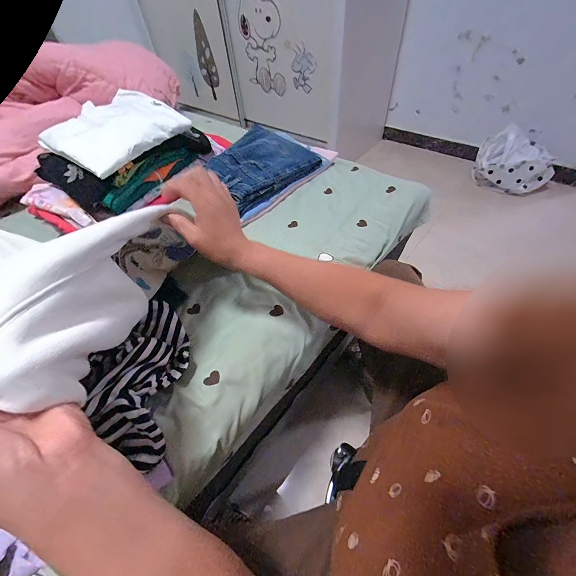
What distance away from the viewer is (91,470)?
20.0 cm

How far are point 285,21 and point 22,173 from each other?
1.26 metres

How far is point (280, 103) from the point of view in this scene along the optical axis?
5.375 ft

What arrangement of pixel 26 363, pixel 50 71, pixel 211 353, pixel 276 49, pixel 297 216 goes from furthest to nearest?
pixel 276 49 > pixel 50 71 > pixel 297 216 > pixel 211 353 > pixel 26 363

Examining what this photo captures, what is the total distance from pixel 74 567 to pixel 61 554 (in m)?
0.01

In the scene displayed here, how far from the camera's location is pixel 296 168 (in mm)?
696

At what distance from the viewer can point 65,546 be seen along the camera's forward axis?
0.18m

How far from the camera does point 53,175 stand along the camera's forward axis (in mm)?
609

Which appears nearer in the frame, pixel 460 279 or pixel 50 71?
pixel 50 71

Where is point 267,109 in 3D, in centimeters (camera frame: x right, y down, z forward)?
(-12.7, -111.2, 170.3)

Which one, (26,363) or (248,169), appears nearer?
(26,363)

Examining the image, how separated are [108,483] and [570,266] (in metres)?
1.64

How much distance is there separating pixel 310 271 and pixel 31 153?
869mm

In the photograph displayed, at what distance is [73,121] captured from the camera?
0.65 meters

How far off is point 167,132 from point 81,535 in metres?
0.71

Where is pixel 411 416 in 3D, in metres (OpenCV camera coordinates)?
(0.151, 0.156, 0.333)

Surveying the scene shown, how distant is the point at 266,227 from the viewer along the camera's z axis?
0.63 metres

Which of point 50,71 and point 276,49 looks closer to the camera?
point 50,71

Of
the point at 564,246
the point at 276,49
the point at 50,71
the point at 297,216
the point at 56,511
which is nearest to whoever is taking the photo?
the point at 56,511

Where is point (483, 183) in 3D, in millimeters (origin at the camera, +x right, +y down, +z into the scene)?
(1032, -548, 1441)

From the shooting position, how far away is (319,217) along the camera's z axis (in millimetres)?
646

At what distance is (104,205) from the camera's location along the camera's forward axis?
2.066 feet

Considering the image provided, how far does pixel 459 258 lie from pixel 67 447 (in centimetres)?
141.9
